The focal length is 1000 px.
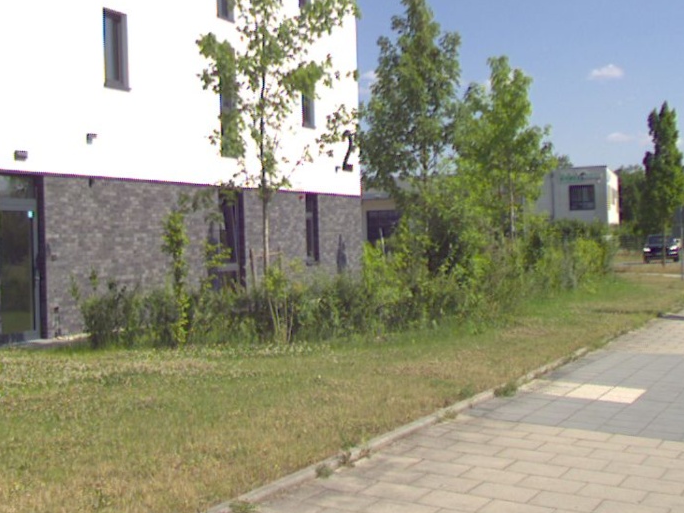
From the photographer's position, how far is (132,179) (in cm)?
1968

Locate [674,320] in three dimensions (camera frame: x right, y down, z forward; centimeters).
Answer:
(608, 113, 1925)

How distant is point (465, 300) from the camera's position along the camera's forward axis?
15475 mm

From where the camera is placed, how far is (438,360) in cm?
1188

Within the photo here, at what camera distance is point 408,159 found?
808 inches

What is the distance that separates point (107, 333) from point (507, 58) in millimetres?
16967

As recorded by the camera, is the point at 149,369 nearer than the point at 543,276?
Yes

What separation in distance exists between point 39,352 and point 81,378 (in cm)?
523

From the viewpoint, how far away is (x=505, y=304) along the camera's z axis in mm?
18146

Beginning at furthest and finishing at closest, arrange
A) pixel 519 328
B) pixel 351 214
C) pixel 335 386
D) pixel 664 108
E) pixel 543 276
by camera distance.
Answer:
pixel 664 108 > pixel 351 214 > pixel 543 276 > pixel 519 328 > pixel 335 386

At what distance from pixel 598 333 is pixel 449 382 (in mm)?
6105

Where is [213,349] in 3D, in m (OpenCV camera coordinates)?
(-1.72, 1.20, 13.15)

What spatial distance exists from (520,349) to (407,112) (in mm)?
8837

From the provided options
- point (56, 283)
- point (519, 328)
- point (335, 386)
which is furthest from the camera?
point (56, 283)

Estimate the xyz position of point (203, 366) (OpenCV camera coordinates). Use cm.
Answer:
(-157, 121, 1120)

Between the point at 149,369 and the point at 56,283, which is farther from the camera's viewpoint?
the point at 56,283

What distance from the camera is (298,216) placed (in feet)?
86.9

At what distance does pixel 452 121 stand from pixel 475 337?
7049mm

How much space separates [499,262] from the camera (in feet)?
61.2

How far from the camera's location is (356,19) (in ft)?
49.3

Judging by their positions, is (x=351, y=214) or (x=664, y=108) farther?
(x=664, y=108)

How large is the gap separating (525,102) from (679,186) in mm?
23430

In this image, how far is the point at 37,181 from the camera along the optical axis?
56.3 ft
